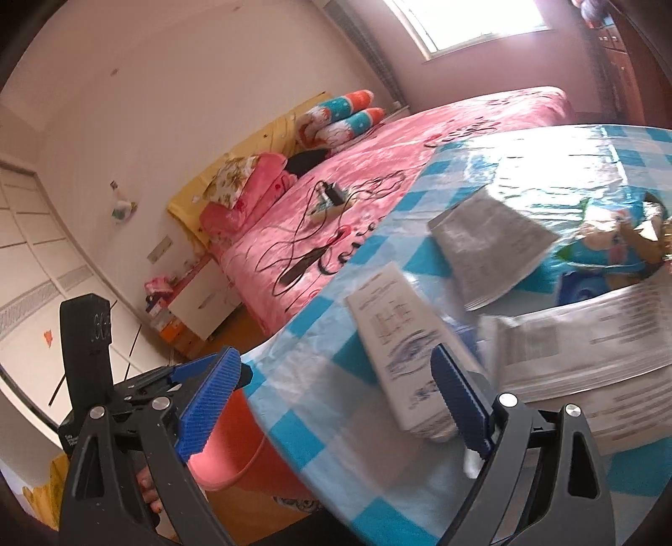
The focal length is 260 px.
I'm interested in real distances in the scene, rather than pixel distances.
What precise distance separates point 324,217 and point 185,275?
1.668 meters

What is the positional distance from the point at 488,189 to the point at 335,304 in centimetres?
20.6

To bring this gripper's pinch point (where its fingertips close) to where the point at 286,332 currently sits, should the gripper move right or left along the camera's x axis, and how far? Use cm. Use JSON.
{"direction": "left", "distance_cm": 6.1}

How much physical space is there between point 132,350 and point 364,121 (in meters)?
2.538

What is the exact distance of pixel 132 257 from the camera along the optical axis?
1695 mm

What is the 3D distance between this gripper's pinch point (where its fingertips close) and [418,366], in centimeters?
5.0

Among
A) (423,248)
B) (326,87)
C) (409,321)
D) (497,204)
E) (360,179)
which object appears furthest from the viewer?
(326,87)

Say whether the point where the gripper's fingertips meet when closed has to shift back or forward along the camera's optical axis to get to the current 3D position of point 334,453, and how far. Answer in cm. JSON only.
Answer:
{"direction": "forward", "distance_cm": 2.2}

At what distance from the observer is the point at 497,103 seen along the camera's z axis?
0.873m

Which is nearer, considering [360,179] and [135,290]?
[360,179]

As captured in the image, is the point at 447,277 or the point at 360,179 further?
the point at 360,179

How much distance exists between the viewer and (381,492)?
11.3 centimetres

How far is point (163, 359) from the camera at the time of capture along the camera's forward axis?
1.630 m

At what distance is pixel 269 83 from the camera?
77.34 inches

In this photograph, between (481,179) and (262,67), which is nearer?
(481,179)

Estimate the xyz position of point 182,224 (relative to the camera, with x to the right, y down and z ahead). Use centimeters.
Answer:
(-130.9, -44.6, 187.3)

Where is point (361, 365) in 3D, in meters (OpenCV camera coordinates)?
(0.019, 0.071, 0.200)

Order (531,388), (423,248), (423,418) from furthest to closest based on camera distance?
(423,248) > (423,418) > (531,388)

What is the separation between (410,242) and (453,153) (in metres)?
0.270

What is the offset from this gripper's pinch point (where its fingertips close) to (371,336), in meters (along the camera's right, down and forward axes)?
(0.023, 0.005, 0.050)

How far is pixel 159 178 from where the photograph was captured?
168.3 cm

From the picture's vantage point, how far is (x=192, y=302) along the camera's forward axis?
1.699m

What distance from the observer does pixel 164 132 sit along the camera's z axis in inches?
62.93

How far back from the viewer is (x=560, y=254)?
0.152 metres

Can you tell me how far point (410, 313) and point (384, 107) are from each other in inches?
125.53

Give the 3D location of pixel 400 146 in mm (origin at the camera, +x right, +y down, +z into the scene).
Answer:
(276, -582, 1024)

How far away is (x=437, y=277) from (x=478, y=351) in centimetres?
10.2
